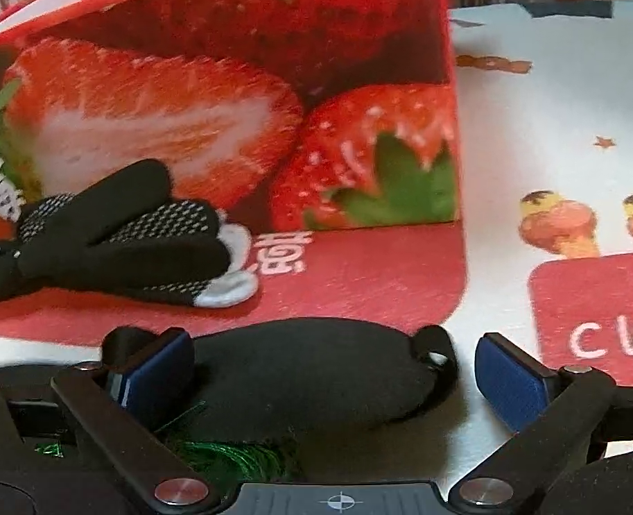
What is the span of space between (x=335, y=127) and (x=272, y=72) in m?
0.03

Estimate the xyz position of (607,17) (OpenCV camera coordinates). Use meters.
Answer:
(0.266, -0.215, 0.383)

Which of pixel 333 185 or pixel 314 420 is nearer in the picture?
pixel 314 420

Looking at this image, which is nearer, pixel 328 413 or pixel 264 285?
pixel 328 413

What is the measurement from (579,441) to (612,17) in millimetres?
464

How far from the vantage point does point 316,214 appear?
0.24 meters

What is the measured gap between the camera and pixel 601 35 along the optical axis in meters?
0.35

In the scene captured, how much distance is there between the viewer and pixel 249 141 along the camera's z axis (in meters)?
0.21

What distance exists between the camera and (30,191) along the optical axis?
0.845 ft

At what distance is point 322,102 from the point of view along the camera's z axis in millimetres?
196

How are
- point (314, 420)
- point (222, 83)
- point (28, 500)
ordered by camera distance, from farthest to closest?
point (222, 83) > point (314, 420) > point (28, 500)

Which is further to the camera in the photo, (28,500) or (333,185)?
(333,185)

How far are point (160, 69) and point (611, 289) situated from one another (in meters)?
0.20

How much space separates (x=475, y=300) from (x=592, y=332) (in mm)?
48

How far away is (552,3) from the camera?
0.44 metres

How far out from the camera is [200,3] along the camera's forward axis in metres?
0.17

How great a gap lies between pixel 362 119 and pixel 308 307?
0.08m

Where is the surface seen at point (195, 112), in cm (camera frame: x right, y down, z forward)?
(-5.1, -5.9, 20.7)

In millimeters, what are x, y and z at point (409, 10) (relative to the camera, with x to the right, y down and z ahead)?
(32, -85, 164)

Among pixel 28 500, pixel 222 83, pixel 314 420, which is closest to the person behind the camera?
pixel 28 500

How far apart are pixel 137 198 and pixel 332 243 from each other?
0.294 feet

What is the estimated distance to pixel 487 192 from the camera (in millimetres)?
240

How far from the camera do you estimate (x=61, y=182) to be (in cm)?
24.8
